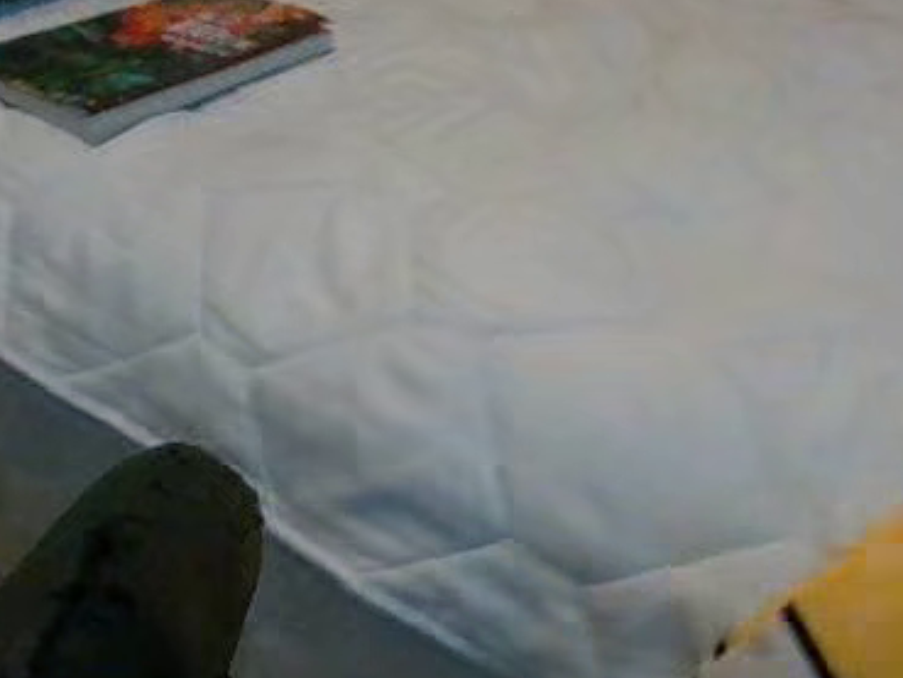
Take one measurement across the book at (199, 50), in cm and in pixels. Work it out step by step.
Real size: about 21.3 cm
Opposite edges: (8, 103), (322, 17)
Size in the image = sqrt((322 - 8)^2 + (103 - 17)^2) = 326 px
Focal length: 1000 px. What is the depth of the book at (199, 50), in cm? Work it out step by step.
Depth = focal length * real size / size in the image = 1000 * 21.3 / 326 = 65.3 cm
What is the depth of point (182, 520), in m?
0.086
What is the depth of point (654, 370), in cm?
41.3
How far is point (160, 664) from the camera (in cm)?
7.5
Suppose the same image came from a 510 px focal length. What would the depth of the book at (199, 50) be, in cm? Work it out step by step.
Depth = focal length * real size / size in the image = 510 * 21.3 / 326 = 33.3 cm
